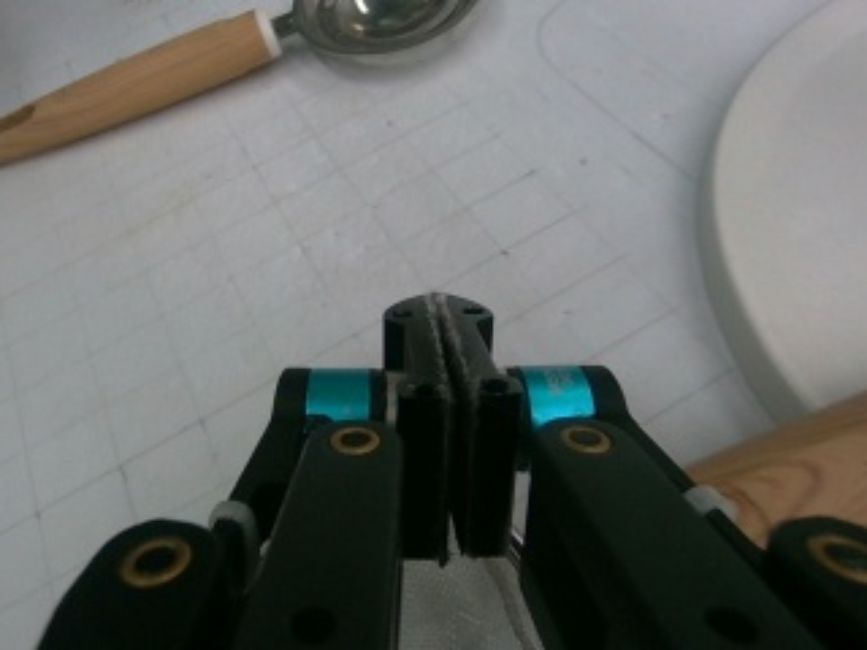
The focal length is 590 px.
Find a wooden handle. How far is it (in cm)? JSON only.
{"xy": [218, 52], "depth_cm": 21.2}
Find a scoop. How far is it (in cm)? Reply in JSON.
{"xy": [353, 28], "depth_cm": 21.4}
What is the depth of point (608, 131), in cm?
17.9
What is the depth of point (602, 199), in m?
0.17
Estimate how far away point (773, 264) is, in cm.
13.5
